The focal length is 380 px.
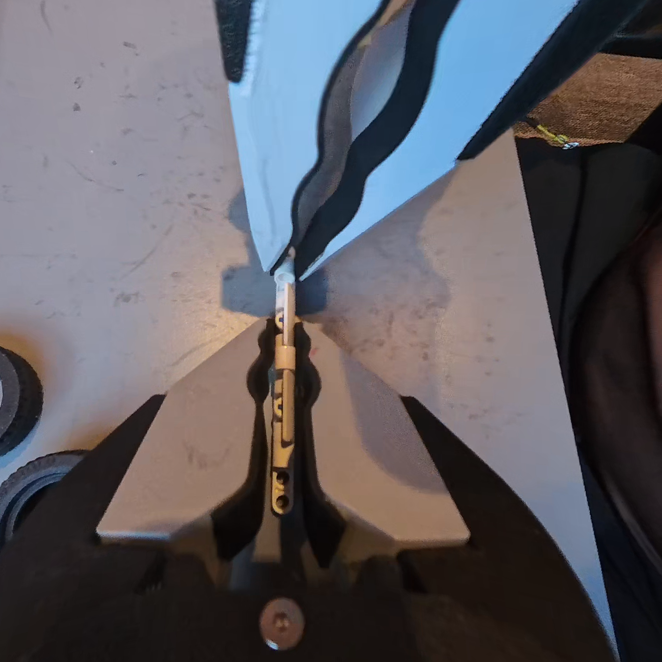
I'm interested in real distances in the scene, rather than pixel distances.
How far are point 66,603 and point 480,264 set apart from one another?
0.188 m

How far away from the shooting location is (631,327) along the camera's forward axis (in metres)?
0.260

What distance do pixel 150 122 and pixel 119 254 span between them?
0.217 ft

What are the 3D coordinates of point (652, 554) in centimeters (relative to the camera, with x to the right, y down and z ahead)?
(19.6, 14.0, 24.9)

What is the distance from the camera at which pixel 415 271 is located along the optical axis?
7.00 inches

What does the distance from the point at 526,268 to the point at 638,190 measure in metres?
0.211

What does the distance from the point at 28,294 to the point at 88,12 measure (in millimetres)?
144

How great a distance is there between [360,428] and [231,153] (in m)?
0.145

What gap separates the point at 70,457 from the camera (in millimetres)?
102

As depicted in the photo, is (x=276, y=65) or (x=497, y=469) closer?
(x=276, y=65)

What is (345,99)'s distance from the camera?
0.198m

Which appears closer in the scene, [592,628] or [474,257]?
[592,628]

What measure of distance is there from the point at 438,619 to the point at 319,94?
103 mm

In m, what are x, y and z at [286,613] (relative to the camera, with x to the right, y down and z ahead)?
(-0.006, 0.039, 0.049)

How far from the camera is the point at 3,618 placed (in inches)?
1.77

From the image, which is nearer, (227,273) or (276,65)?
(276,65)

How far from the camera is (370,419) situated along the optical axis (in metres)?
0.089

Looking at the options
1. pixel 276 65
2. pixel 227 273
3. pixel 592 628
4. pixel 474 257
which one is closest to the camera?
pixel 592 628

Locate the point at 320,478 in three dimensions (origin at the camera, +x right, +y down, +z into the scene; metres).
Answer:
(-0.003, 0.029, 0.072)

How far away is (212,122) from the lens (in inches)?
6.96

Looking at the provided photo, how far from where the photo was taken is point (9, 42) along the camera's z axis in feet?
0.538

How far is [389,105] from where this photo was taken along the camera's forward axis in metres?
0.109

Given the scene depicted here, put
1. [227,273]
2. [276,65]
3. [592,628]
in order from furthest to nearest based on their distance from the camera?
[227,273], [276,65], [592,628]
